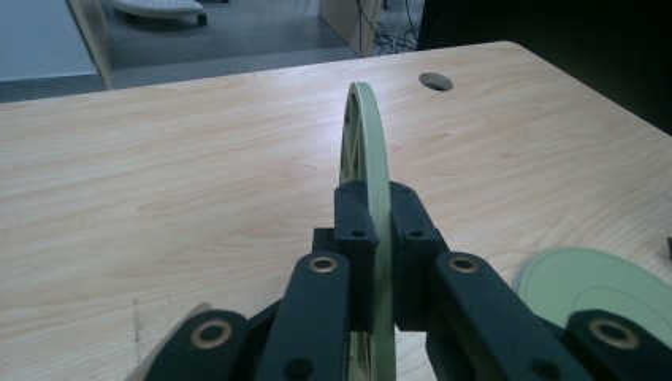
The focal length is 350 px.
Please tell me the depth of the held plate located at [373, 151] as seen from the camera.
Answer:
0.098 m
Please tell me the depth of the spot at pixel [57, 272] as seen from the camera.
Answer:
0.236 m
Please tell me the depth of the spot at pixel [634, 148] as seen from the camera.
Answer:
0.428 m
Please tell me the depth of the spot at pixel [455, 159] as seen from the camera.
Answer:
0.370 m
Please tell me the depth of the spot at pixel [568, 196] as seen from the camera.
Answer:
0.353 m
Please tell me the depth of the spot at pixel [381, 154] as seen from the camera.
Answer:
0.098 m
